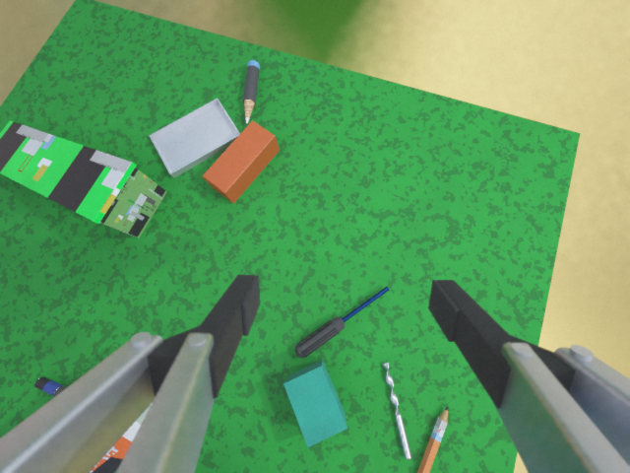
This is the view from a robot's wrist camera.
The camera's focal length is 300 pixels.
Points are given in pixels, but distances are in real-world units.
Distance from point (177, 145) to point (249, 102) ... 0.103 meters
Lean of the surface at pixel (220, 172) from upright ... 90 degrees
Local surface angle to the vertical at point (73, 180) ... 74 degrees
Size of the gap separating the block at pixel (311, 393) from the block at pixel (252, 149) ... 0.196 meters
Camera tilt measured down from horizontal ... 75 degrees
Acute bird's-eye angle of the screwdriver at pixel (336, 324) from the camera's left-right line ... 34 degrees
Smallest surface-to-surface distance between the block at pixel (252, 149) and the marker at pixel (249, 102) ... 0.018 meters
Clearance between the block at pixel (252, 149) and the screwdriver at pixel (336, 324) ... 0.170 meters
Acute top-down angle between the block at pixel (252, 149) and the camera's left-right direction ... 53 degrees
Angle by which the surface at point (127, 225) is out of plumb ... 0 degrees
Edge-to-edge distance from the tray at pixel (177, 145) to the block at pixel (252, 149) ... 0.013 meters
